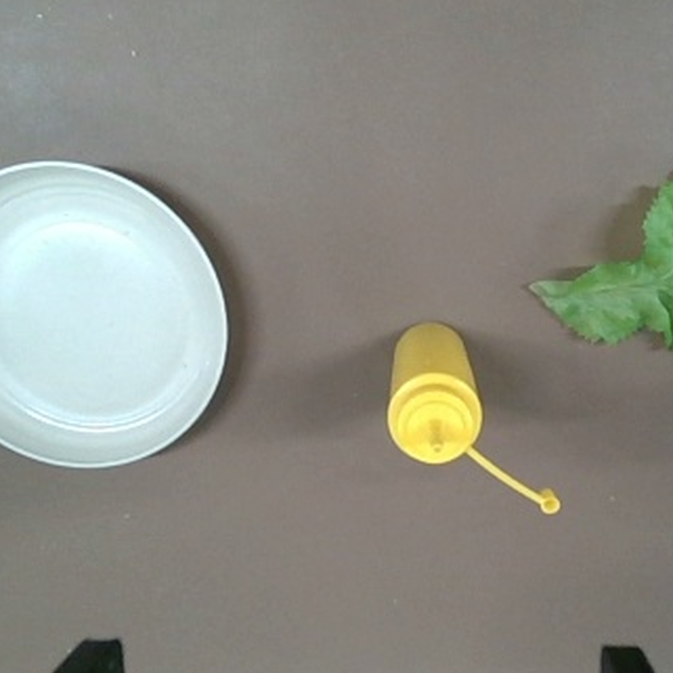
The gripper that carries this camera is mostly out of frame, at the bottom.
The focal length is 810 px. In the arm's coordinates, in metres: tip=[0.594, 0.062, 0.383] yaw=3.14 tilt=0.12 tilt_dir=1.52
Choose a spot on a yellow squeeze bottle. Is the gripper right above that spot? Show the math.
Yellow squeeze bottle: pixel (432, 395)
Going straight down, the gripper lands at: (402, 320)
Gap right in the picture: about 0.017 m
Gap up in the picture: about -0.011 m
Picture right, in the arm's axes = (cos(yaw), sin(yaw)) = (cos(3.14), sin(3.14)) = (-1.000, 0.002)
Picture up, in the arm's axes = (-sin(yaw), cos(yaw)) = (-0.002, -1.000)
Move = gap right * picture right + gap up * picture up = 0.017 * (-1.000, 0.002) + (-0.011) * (-0.002, -1.000) = (-0.017, 0.011) m
Goal = tip + move = (0.594, 0.062) + (-0.017, 0.011) = (0.577, 0.073) m
Length of the move = sqrt((-0.017)^2 + 0.011^2) = 0.02025 m
Lined up (within 0.02 m)? 0.02025 >= 0.02, so no
